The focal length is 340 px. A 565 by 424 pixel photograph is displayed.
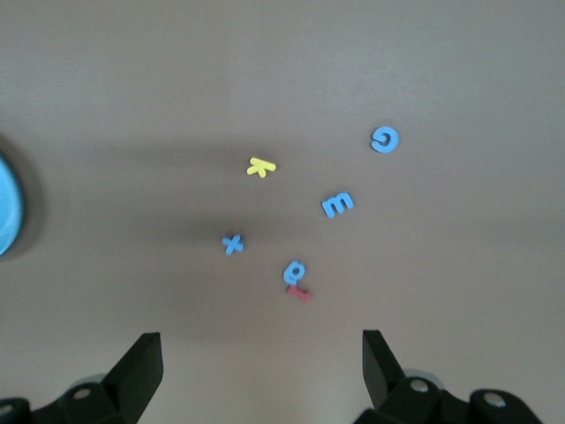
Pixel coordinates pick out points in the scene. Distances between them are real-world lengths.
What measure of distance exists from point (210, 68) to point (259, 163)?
128 millimetres

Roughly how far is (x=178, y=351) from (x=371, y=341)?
0.46m

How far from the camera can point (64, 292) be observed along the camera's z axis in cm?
50.4

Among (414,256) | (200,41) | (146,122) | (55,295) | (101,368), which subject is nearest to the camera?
(200,41)

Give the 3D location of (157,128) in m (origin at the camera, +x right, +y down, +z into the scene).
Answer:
(-0.161, -0.108, 0.433)

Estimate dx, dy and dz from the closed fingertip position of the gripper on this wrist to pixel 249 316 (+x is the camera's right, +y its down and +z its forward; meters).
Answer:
(-0.041, 0.092, 0.339)

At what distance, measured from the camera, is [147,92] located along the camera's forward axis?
42.1 centimetres

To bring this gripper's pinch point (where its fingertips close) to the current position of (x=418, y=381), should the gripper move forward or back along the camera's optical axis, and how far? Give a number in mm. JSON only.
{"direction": "back", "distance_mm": 60}

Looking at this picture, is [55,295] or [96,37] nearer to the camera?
[96,37]

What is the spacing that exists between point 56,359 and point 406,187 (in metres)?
0.59

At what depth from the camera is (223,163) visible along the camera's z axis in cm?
44.2

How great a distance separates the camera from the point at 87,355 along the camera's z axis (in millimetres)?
533

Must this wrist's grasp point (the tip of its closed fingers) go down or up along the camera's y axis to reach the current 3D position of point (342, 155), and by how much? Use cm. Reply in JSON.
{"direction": "up", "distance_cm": 13.4}

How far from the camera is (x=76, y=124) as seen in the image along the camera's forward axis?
1.426 feet

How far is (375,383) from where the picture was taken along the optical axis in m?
0.13

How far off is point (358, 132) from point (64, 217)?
1.363 ft

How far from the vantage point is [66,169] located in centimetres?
45.2

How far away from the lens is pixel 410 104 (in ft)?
1.36

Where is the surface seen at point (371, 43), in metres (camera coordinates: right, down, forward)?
(0.102, -0.198, 0.397)

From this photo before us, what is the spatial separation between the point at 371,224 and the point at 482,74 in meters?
0.22

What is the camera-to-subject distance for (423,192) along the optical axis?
44.3 centimetres

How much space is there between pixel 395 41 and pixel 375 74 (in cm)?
4.2

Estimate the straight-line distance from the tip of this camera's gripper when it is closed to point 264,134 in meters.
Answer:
0.31

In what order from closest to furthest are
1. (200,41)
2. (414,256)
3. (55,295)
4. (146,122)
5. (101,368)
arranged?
(200,41) → (146,122) → (414,256) → (55,295) → (101,368)

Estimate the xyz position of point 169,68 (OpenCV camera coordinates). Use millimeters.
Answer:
(-140, -176, 412)

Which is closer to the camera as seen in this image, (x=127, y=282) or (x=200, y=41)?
(x=200, y=41)

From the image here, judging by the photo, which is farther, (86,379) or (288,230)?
(86,379)
